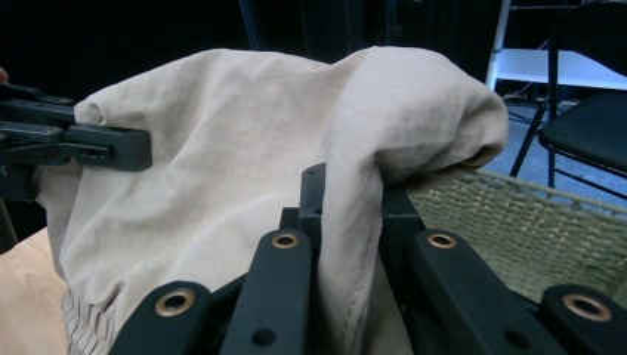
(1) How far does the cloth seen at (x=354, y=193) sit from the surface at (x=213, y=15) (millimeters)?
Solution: 1606 millimetres.
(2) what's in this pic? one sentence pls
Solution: A black robotic gripper is pinching a beige piece of fabric with an elastic gathered edge, while another gripper holds it on the left.
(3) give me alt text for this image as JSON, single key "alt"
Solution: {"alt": "Two black grippers holding a beige garment next to a green woven basket"}
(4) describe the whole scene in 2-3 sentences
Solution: Two dark grippers hold up a beige garment with a gathered elastic edge, one in the foreground and one at the left. A green woven basket sits to the right, and a light wood surface shows at the lower left. Behind are dark curtains, a black chair and a blue-grey floor.
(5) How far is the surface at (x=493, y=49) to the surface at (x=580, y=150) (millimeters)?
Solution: 939 millimetres.
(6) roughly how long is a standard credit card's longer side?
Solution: A standard credit card is about 85.6 mm long.
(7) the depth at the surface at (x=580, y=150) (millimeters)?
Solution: 832 millimetres.
